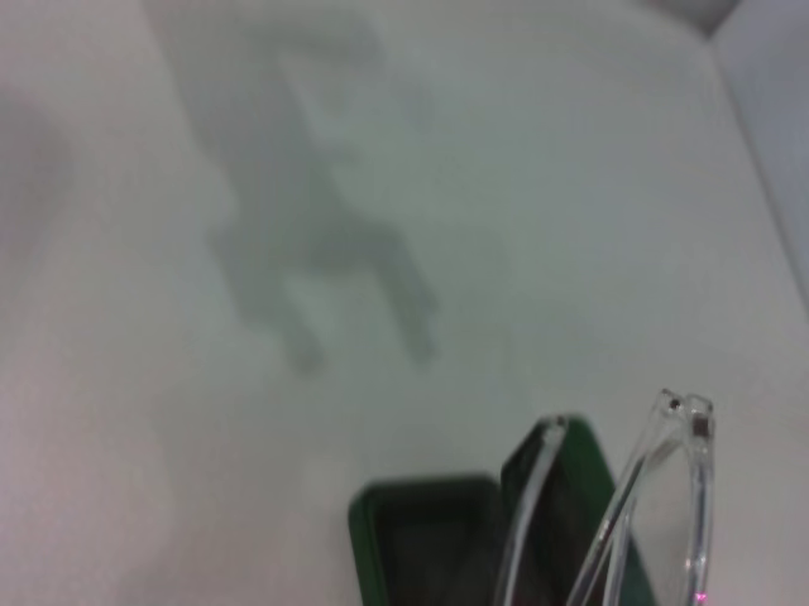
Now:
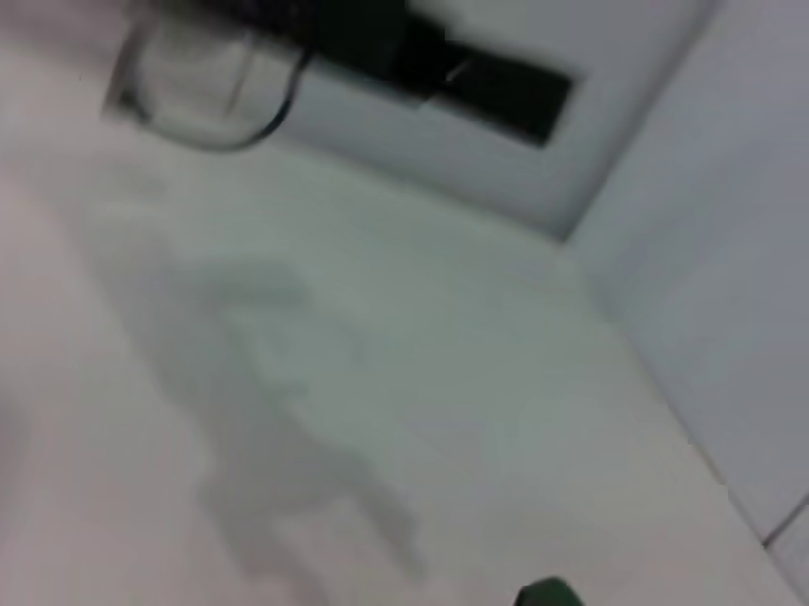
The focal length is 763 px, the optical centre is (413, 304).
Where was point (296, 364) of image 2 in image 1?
[350, 155]
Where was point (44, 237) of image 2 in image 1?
out of view
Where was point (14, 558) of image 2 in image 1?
[33, 324]
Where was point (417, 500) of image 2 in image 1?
[456, 315]
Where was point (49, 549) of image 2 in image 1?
[70, 319]
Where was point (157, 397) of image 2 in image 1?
[196, 175]
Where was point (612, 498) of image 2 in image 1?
[670, 336]
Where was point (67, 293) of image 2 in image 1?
[112, 49]
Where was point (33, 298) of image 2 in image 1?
[75, 51]
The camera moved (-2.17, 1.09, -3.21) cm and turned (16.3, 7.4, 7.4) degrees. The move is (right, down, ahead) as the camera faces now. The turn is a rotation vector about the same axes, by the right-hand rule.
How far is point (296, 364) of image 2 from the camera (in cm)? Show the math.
In image 1: (350, 155)
Lens distortion: small
With the camera's turn undone = (350, 155) rotated by (-16.3, -7.4, -7.4) degrees = (245, 389)
Disparity in x = 245 − 296 = -51 px
Pixels from centre = 245 − 413 = -168 px
Depth = (focal length × move right − pixels from centre × move ahead) ÷ disparity = (763 × (-2.17) − (-168) × (-3.21)) ÷ (-51) = (-1655.71 − 539.28) ÷ (-51) = -2194.99 ÷ (-51) = 43.0 cm
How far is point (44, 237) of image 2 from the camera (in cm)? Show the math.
In image 1: out of view, so can't triangulate
Depth by eye ≈ 41.8 cm
